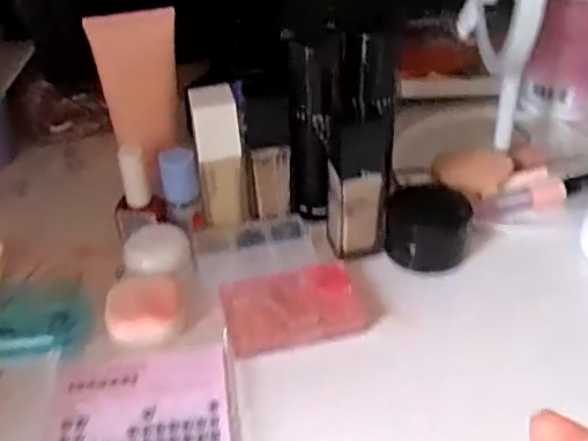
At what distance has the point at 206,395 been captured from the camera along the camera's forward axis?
0.392 m

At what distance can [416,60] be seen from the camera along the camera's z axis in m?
0.673

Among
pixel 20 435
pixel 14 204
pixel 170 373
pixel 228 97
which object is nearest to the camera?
pixel 20 435

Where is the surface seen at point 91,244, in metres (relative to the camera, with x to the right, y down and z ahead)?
(-0.149, 0.017, 0.500)

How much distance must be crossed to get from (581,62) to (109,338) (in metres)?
0.451

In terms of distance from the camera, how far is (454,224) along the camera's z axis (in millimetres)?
473

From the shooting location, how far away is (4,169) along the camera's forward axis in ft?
1.942

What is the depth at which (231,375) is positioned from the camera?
40.2 cm

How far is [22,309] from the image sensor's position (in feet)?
1.426

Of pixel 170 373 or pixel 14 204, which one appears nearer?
pixel 170 373

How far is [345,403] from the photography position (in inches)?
15.28

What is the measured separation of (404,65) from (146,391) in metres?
0.422

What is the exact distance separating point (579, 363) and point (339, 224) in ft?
0.571

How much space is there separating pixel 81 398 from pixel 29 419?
30 mm

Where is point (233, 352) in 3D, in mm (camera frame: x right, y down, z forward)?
(-36, 80, 411)

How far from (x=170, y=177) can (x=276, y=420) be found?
0.185 m

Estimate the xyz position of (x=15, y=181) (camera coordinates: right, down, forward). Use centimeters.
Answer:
(-24.1, -3.4, 58.5)

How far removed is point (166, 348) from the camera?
420mm

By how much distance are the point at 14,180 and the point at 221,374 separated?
0.298 meters

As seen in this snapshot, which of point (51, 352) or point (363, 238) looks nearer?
point (51, 352)

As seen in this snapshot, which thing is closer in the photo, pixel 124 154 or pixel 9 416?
pixel 9 416

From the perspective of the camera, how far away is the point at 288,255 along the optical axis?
475 mm

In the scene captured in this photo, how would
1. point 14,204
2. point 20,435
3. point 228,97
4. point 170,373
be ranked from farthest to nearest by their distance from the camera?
point 14,204
point 228,97
point 170,373
point 20,435
